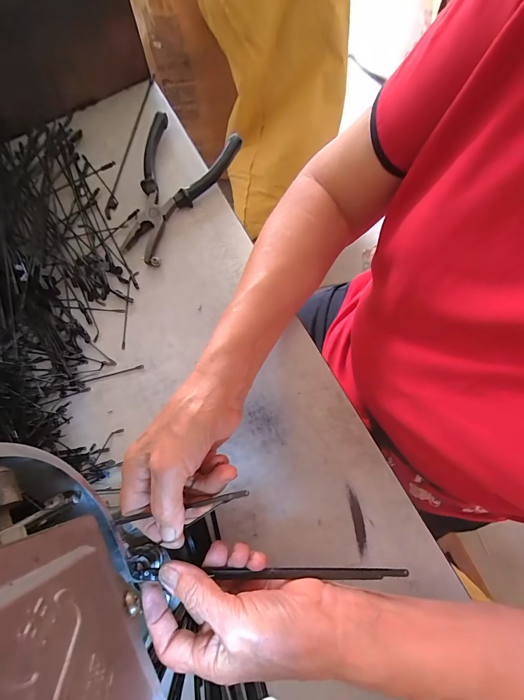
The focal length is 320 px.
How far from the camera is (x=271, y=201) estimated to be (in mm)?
1097

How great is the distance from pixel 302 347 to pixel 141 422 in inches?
6.91

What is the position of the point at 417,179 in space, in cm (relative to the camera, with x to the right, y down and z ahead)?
(10.3, -11.1, 24.0)

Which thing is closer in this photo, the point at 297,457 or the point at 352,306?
the point at 297,457

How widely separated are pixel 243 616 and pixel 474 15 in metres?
0.345

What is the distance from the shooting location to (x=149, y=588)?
7.89 inches

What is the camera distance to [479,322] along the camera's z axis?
211 millimetres

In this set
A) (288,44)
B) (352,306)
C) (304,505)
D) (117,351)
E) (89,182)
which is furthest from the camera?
(288,44)

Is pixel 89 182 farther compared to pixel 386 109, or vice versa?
pixel 89 182

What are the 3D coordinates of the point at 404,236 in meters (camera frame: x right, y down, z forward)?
(0.098, -0.076, 0.243)

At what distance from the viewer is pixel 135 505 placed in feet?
0.692

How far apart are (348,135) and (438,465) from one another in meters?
0.268

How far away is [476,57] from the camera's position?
0.191m

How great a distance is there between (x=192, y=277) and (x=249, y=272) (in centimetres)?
10.3

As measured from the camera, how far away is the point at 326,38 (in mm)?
840

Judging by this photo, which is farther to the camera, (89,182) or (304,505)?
(89,182)

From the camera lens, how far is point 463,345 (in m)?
0.222

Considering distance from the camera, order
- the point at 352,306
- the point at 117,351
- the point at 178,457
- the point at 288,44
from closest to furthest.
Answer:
the point at 178,457 → the point at 117,351 → the point at 352,306 → the point at 288,44

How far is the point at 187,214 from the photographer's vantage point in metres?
0.371

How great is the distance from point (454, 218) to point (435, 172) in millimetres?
37

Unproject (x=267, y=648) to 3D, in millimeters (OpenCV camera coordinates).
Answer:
(2, 167, 158)

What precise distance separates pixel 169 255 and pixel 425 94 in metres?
0.245

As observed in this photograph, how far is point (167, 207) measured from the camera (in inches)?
14.17
